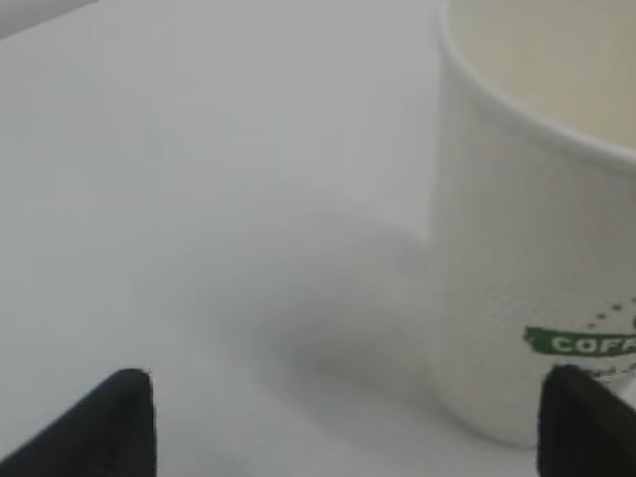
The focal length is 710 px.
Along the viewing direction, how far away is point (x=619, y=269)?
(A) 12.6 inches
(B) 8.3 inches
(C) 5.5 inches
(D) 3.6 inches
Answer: (C)
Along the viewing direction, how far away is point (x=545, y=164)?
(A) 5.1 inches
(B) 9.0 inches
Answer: (A)
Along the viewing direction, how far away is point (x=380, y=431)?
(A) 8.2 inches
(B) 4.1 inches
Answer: (A)
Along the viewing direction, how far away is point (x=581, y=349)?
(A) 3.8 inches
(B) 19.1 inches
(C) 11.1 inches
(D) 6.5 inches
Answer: (D)
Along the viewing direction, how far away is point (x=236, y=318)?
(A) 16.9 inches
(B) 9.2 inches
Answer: (B)
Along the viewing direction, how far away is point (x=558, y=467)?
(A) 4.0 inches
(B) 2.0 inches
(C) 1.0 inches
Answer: (A)
